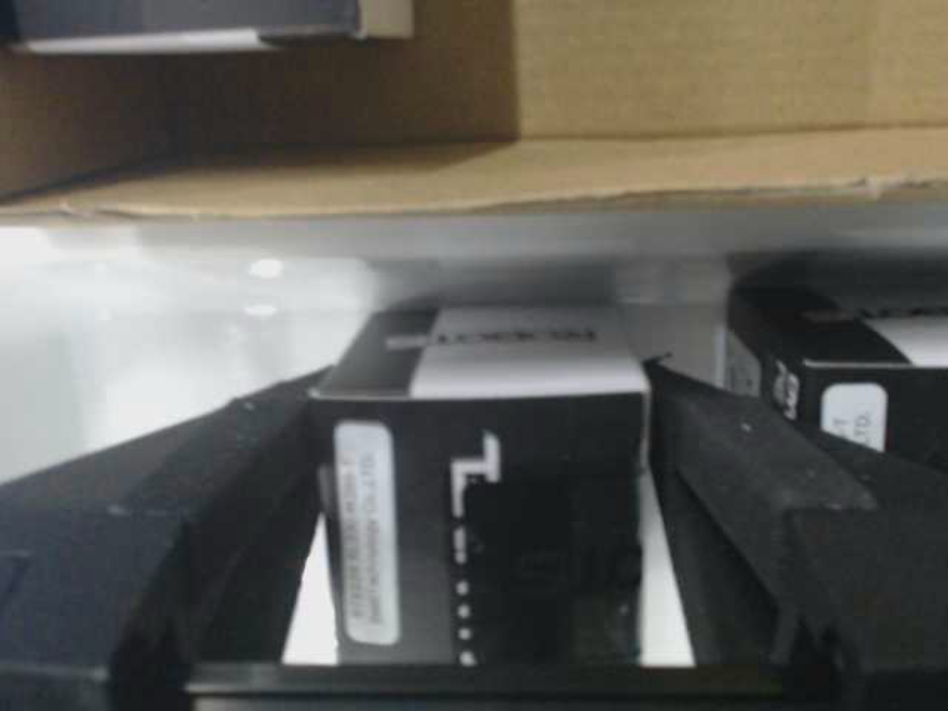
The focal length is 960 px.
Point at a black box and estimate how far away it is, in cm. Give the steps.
Pixel: (479, 430)
Edge pixels: (322, 486), (634, 486)
Size in the image = 634 − 322 = 312 px
Actual size ≈ 4.4 cm
Distance = focal length × actual size / size in the image = 960 × 4.4 / 312 = 13.5 cm
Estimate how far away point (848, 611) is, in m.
0.078
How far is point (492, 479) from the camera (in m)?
0.135
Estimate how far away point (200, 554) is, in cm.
9.5
